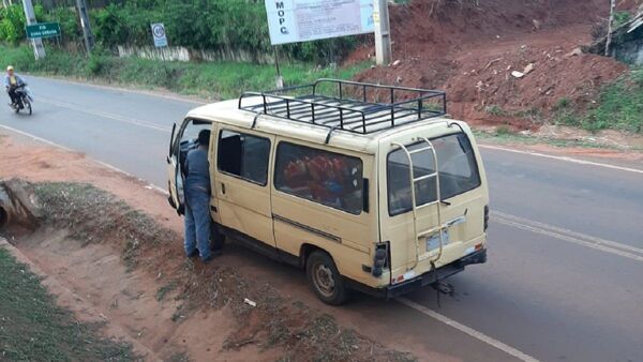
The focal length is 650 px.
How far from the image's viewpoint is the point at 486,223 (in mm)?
6762

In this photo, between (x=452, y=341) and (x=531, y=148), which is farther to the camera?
(x=531, y=148)

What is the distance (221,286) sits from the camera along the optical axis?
7410 millimetres

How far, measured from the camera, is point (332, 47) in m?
24.3

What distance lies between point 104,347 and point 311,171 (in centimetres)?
257

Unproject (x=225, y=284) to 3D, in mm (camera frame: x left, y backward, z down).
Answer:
(1097, -7422, 1183)

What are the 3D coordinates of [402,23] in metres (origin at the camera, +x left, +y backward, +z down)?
(-2.89, -23.16, -5.64)

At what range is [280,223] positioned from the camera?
690 cm

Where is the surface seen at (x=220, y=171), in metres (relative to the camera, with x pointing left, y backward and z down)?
(1.19, -7.59, -0.11)

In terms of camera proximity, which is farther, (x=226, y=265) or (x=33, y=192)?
(x=33, y=192)

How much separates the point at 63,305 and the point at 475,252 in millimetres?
4389

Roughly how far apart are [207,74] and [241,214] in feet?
69.1

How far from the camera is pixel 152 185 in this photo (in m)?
12.0

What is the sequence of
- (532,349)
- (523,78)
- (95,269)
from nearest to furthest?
(532,349), (95,269), (523,78)

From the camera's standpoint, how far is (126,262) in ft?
28.6

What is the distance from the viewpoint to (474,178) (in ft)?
21.6

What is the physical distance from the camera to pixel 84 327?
6.45m

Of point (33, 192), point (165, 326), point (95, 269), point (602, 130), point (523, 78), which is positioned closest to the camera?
point (165, 326)

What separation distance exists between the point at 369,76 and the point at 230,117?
1361cm

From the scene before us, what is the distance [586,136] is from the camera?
13.9 metres

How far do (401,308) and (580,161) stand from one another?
22.0 feet

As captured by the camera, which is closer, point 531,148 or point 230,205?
point 230,205

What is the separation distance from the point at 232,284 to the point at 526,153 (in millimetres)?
7559
